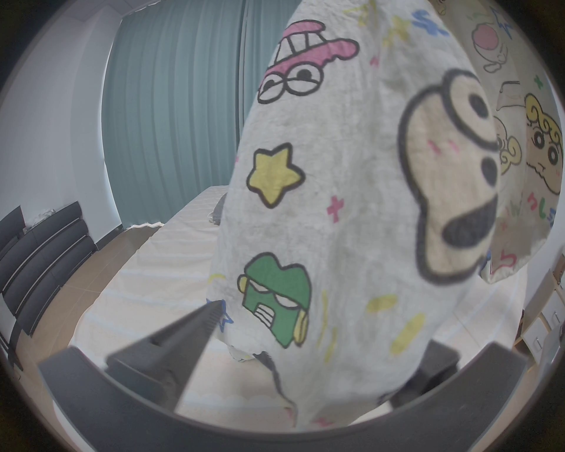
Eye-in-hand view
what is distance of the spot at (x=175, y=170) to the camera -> 1.28 metres.
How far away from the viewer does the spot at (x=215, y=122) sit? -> 1.15 metres.
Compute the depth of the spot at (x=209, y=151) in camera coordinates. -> 1.26 metres.
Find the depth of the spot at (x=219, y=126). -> 1.17 metres.
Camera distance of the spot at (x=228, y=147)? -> 1.27 metres.
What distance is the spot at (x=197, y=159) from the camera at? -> 1.28 metres.
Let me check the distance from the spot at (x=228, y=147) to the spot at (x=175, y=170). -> 0.59 metres.
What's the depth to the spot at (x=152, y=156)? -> 1.17 metres.
